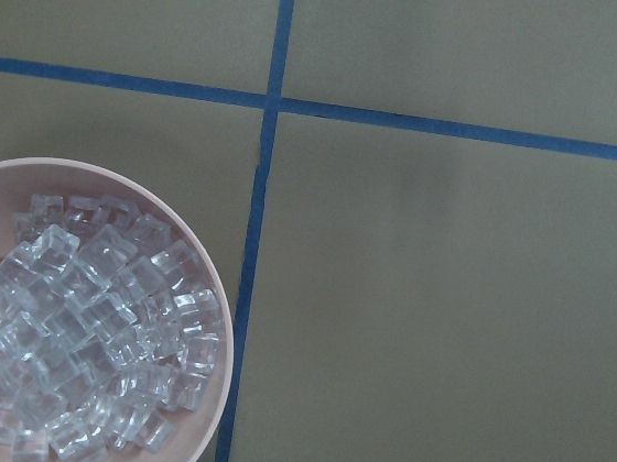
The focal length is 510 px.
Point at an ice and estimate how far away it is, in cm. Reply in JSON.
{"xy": [30, 448], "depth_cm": 31.2}
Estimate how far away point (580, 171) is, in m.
0.365
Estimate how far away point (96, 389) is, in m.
0.313
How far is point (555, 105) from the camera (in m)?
0.364
